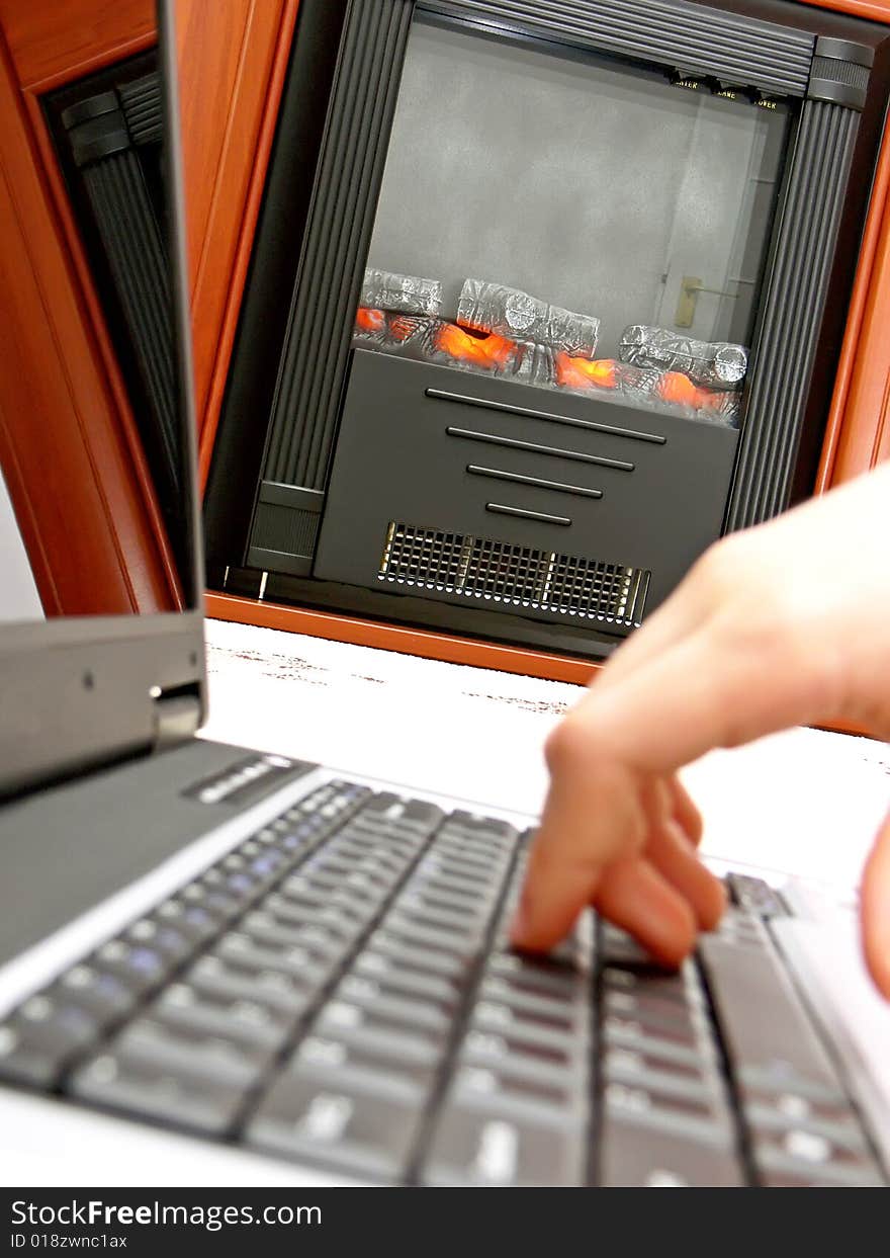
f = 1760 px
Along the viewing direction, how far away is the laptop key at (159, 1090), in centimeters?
15.6 cm
